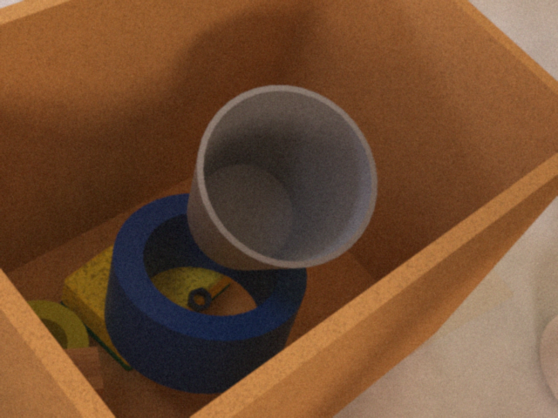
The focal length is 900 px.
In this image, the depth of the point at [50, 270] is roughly 56.5 centimeters.
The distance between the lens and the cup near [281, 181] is 51.4 centimeters.
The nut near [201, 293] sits 54.4 centimeters from the camera.
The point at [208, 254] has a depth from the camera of 48.9 centimeters.
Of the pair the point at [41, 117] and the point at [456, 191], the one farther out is the point at [456, 191].
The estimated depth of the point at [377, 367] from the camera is 52.4 centimeters.
